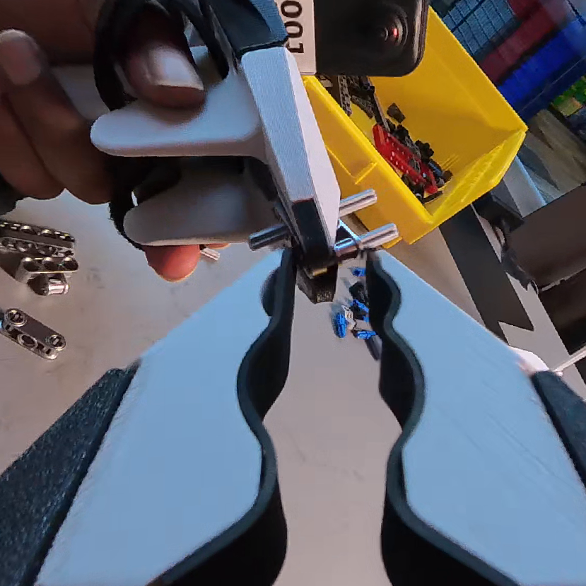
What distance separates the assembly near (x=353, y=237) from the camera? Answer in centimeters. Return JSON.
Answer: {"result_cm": 14.7}
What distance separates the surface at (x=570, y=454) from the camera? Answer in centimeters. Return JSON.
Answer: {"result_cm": 7.6}
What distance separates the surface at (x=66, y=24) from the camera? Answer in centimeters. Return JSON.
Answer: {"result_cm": 20.4}
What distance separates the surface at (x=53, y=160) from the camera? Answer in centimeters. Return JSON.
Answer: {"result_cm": 19.7}
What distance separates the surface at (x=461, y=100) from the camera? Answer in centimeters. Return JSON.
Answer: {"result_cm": 63.9}
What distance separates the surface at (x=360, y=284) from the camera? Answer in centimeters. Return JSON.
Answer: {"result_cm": 39.1}
